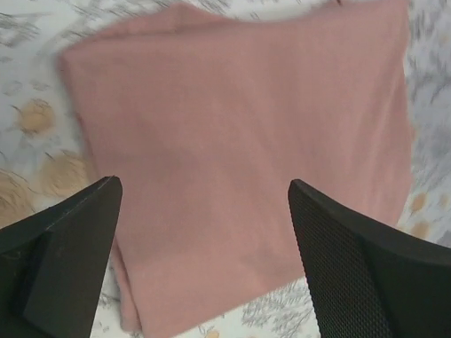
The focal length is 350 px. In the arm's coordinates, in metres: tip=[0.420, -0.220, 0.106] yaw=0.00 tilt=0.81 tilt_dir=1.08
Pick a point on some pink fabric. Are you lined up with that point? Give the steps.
Pink fabric: at (207, 109)
Spot straight below the gripper: (148, 153)
Error right in the image ≈ 0.040 m
Error up in the image ≈ 0.026 m
Image right, in the arm's axes = (cos(yaw), sin(yaw)) = (cos(0.00), sin(0.00)) = (1.000, 0.000)
Image up, in the arm's axes = (-sin(yaw), cos(yaw)) = (0.000, 1.000)
Move = error right * image right + error up * image up = 0.040 * (1.000, 0.000) + 0.026 * (0.000, 1.000) = (0.040, 0.026) m
Target = tip + move = (0.420, -0.220) + (0.040, 0.026) = (0.460, -0.194) m
Length of the move = sqrt(0.040^2 + 0.026^2) = 0.048 m
Lined up (within 0.02 m)? 0.048 >= 0.02, so no
